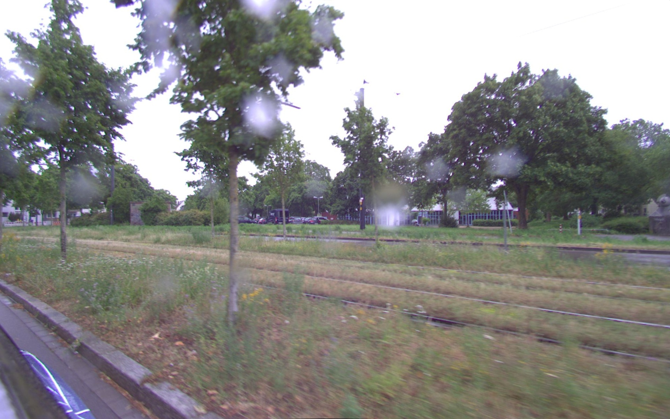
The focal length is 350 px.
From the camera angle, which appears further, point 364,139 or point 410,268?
point 364,139

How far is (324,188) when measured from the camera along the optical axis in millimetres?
65468

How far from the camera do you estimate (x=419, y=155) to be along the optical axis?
3401 centimetres

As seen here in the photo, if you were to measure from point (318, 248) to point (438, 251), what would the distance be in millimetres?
4979

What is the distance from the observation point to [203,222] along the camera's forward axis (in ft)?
134

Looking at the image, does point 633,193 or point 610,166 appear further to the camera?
point 633,193

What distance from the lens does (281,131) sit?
4406 mm

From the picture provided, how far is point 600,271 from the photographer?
8.20 metres

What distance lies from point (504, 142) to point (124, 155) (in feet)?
85.7

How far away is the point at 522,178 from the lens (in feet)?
76.3

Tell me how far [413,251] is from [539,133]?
2090 cm

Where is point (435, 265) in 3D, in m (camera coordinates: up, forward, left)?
(-1.67, 10.42, -3.16)

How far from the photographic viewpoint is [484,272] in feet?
29.3

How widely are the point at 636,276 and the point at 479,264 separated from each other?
10.7 feet

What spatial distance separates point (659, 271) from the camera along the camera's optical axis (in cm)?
765

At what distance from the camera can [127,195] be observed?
47.6 meters

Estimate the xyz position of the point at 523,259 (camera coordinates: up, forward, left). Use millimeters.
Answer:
(-1422, 10005, -5580)

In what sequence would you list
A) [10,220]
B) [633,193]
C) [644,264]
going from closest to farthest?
[644,264] < [633,193] < [10,220]

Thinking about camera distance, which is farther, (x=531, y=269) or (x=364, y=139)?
(x=364, y=139)

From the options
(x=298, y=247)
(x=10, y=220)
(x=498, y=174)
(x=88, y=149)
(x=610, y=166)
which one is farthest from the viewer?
(x=10, y=220)

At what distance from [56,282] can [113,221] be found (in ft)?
159

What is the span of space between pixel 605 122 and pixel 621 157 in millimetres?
2817

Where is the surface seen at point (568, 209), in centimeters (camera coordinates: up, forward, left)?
(-11, 4545, -3112)
